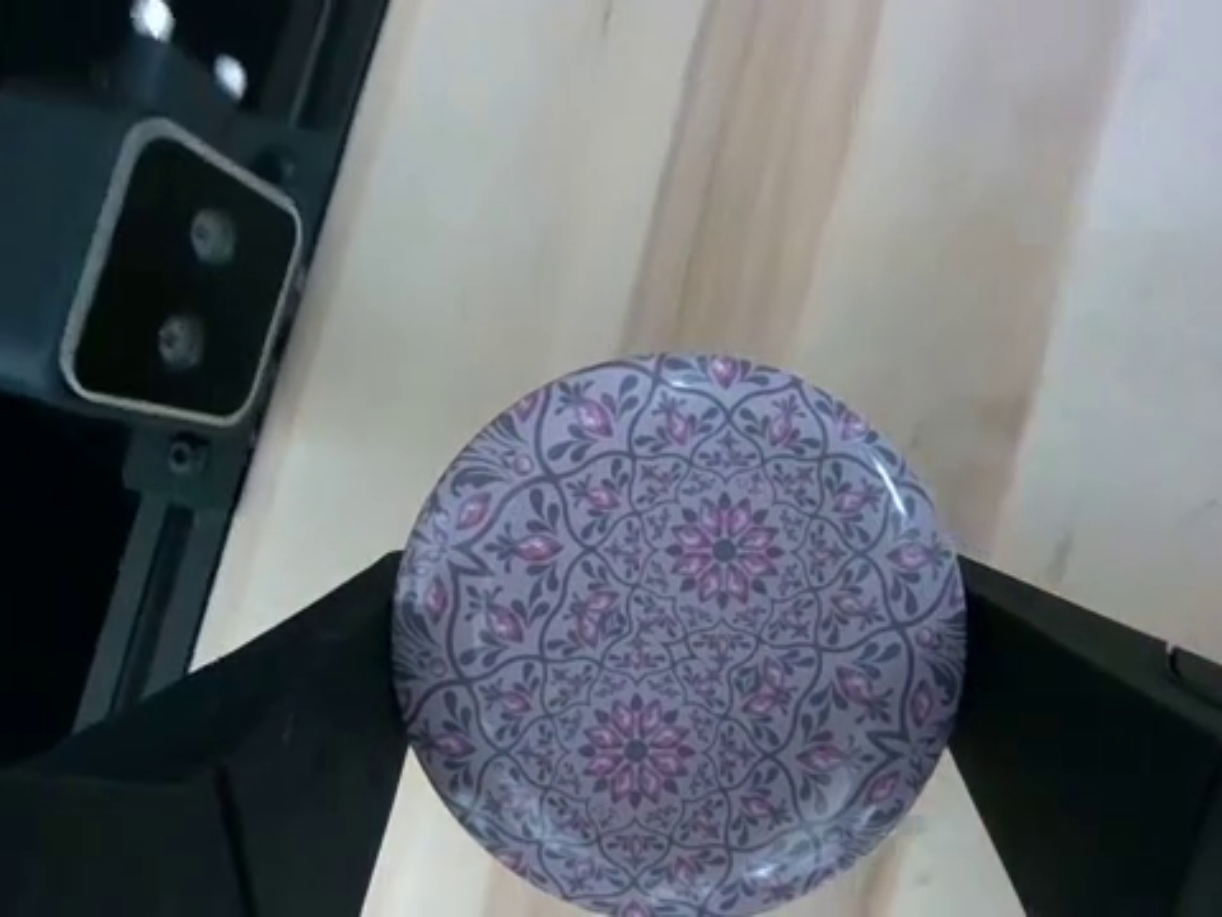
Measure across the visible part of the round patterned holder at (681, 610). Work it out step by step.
True span ~ 5.8 cm
Edges: (395, 635), (963, 635)
Span in pixels = 963 - 395 = 568 px
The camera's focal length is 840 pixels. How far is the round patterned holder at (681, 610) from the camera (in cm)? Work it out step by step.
Depth = focal length * true span / span in pixels = 840 * 5.8 / 568 = 8.6 cm
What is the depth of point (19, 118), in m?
0.11
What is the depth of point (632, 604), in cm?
8.2
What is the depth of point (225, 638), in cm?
16.0
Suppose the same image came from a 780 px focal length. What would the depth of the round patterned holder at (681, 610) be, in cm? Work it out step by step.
Depth = focal length * true span / span in pixels = 780 * 5.8 / 568 = 8.0 cm
